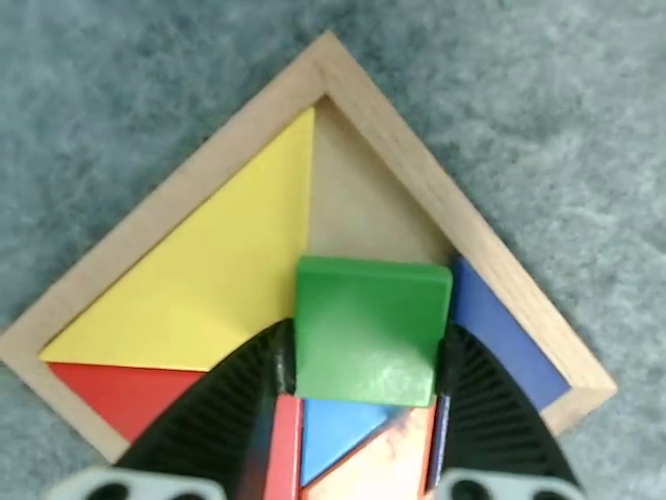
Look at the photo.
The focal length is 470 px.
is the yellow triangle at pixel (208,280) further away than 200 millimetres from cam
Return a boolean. False
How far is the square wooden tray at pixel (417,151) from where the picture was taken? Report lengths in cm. 11 centimetres.
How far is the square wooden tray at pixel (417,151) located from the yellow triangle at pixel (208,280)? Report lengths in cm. 6 centimetres.
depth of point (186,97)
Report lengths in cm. 12 centimetres.
